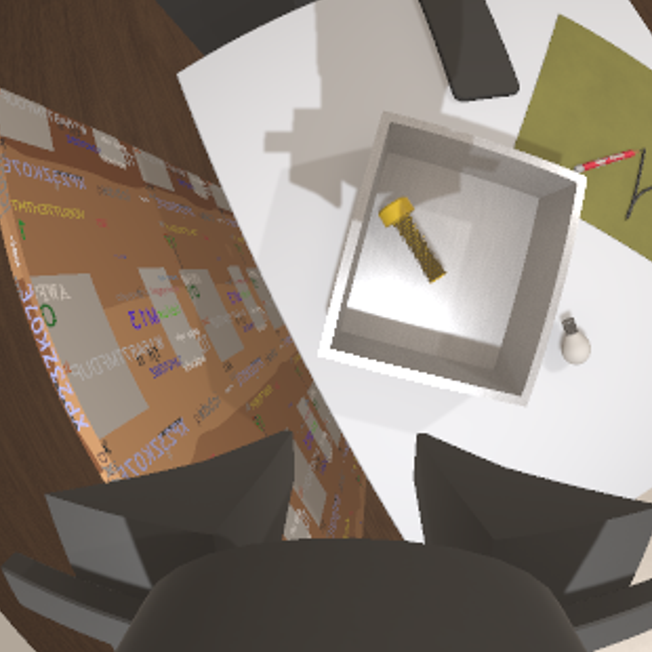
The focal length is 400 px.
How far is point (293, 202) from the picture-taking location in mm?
372

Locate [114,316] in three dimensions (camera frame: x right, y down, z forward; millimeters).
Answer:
(-198, -7, 337)

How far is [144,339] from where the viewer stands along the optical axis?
0.368 metres

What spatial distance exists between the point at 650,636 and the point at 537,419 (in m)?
0.327

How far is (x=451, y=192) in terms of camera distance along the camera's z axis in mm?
346

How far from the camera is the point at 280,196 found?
1.223 ft

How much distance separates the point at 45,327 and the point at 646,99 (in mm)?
633

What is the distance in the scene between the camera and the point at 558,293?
267mm

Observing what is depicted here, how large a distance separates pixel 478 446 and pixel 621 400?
177 mm

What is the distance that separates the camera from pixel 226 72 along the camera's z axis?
1.183ft

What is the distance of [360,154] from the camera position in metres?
0.356

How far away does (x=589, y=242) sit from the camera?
1.101 ft

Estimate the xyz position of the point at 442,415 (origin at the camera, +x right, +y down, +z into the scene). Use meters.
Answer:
(0.116, 0.091, 0.383)

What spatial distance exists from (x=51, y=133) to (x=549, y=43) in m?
0.540

